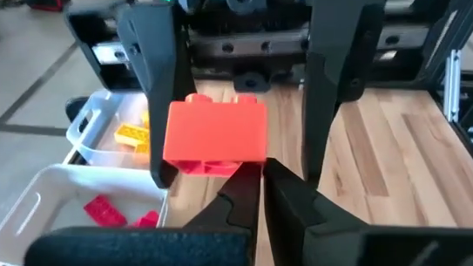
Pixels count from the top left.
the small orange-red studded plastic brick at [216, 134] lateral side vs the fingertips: left
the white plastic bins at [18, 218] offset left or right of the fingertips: 298 millimetres left
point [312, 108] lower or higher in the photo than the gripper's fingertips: higher
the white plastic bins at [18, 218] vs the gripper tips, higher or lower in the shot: lower
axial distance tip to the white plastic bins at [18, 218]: 203 millimetres
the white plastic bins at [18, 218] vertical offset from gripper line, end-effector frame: 185 millimetres down
